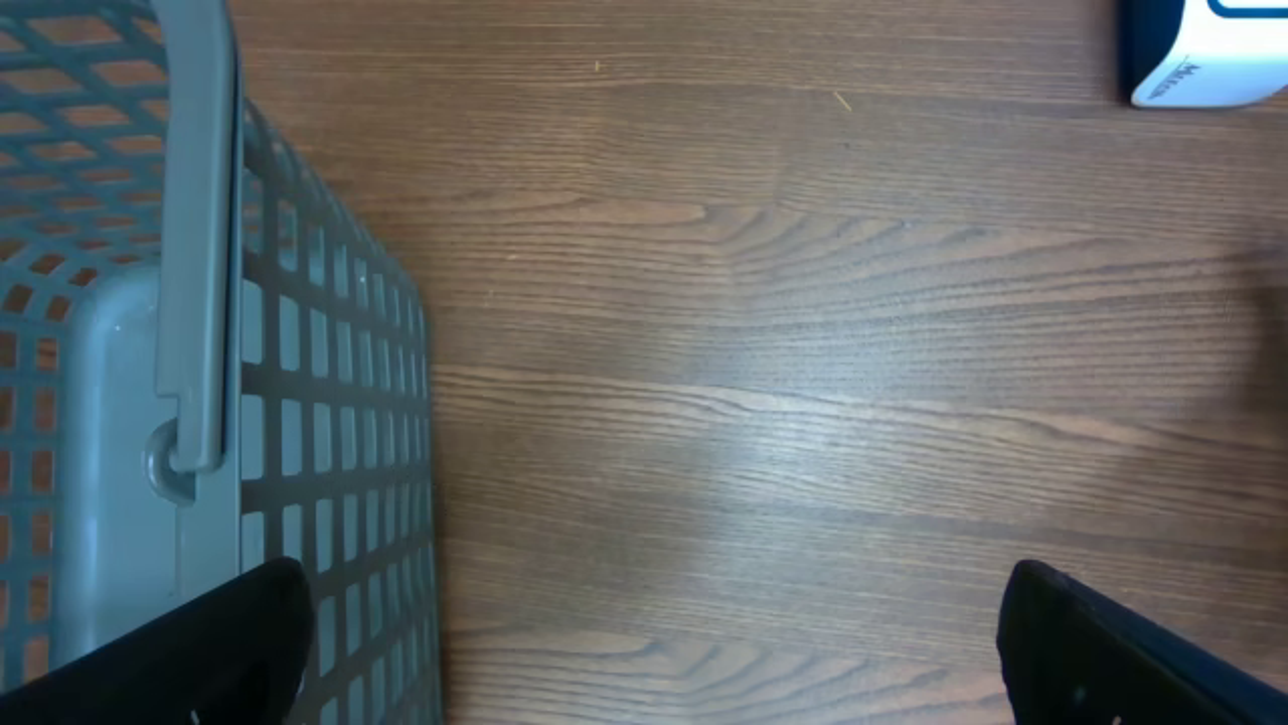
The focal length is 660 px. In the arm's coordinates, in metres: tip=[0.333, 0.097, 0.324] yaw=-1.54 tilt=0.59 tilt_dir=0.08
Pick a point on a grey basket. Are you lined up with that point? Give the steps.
Grey basket: at (216, 335)
Going straight down, the gripper lands at: (662, 487)
Error right in the picture ≈ -0.111 m
Error up in the picture ≈ 0.049 m
Picture right, in the arm's axes = (cos(yaw), sin(yaw)) = (cos(-1.54), sin(-1.54)) = (0.031, -1.000)
Picture up, in the arm's axes = (-sin(yaw), cos(yaw)) = (1.000, 0.031)
Move = error right * picture right + error up * picture up = -0.111 * (0.031, -1.000) + 0.049 * (1.000, 0.031) = (0.046, 0.113) m
New position = tip + move = (0.333, 0.097) + (0.046, 0.113) = (0.379, 0.210) m
Length of the move = sqrt(0.046^2 + 0.113^2) = 0.122 m
Lined up (within 0.02 m)? 0.122 >= 0.02, so no
